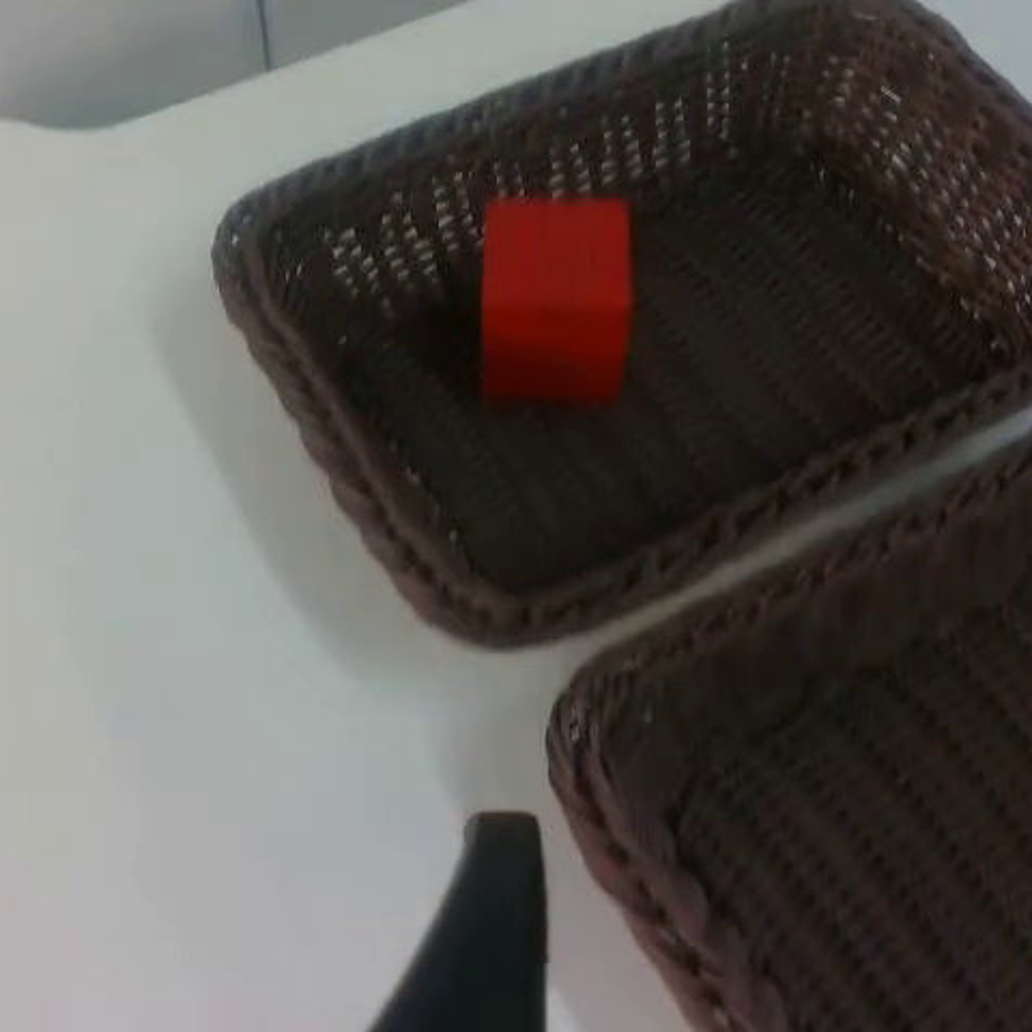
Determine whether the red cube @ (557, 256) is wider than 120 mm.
No.

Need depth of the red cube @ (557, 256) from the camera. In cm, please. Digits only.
43.6

